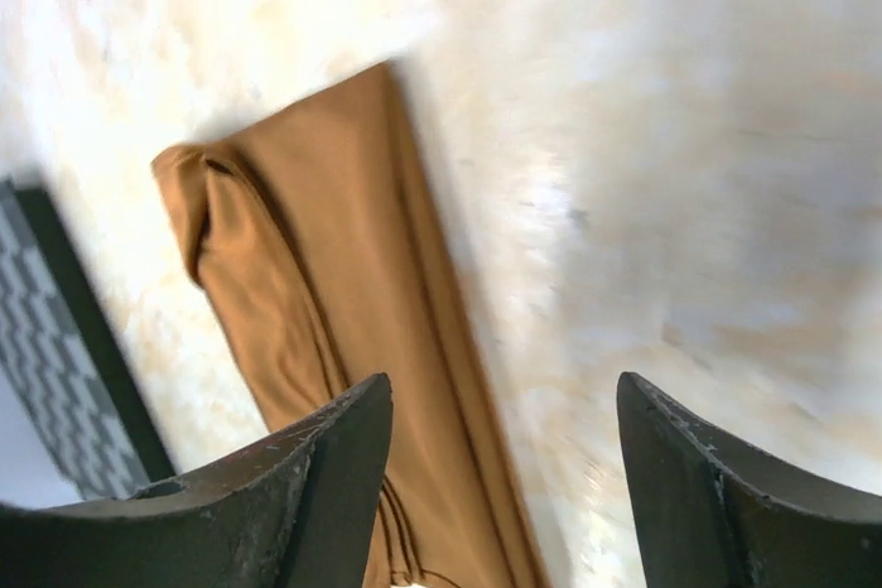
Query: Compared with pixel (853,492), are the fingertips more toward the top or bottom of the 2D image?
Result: Top.
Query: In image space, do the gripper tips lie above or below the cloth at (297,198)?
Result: Below.
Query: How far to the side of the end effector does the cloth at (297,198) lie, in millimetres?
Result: 87 millimetres to the left.
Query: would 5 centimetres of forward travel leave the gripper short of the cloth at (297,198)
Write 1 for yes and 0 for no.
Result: 1
